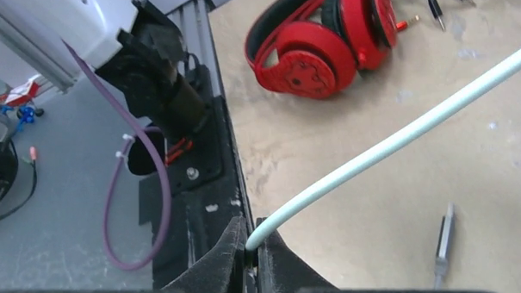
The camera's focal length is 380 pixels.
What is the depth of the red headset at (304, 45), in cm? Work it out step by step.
True size: about 14.5 cm
Edge pixels: (254, 71), (390, 3)
Size in pixels = sqrt((390 - 254)^2 + (71 - 3)^2) = 152 px
Distance = focal length * true size / size in pixels = 380 * 14.5 / 152 = 36.2 cm
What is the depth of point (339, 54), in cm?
34.3
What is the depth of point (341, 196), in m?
0.342
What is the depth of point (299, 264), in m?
0.096
